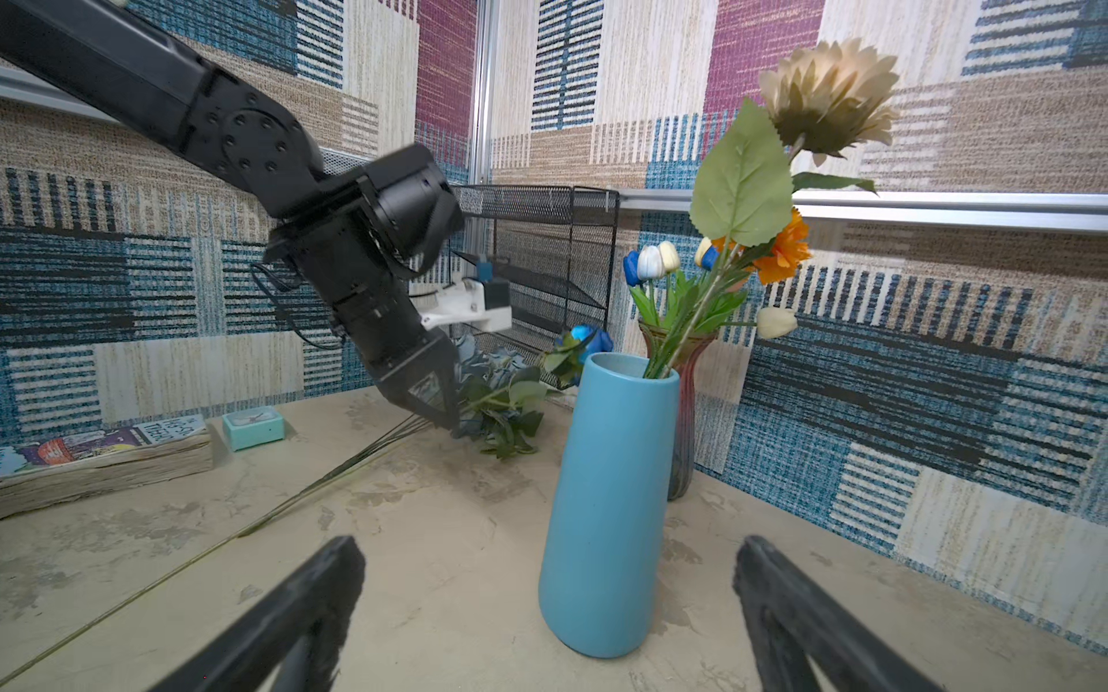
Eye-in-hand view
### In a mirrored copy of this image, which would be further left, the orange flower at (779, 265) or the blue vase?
The orange flower.

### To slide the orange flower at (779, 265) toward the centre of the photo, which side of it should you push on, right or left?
Right.

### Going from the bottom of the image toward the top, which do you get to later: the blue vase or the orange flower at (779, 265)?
The orange flower.

